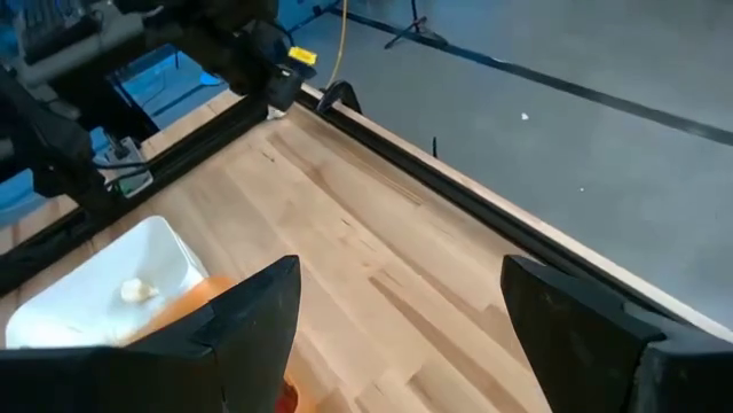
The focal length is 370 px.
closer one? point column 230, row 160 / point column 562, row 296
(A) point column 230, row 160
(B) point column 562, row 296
(B) point column 562, row 296
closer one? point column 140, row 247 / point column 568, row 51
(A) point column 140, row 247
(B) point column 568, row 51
(A) point column 140, row 247
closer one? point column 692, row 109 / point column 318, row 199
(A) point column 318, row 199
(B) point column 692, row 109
(A) point column 318, row 199
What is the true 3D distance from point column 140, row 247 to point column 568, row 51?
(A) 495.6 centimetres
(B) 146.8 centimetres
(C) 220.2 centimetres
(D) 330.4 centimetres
(C) 220.2 centimetres
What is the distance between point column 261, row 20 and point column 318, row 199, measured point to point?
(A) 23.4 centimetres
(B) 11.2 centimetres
(A) 23.4 centimetres
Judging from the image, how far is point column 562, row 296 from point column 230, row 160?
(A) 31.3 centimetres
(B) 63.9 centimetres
(B) 63.9 centimetres
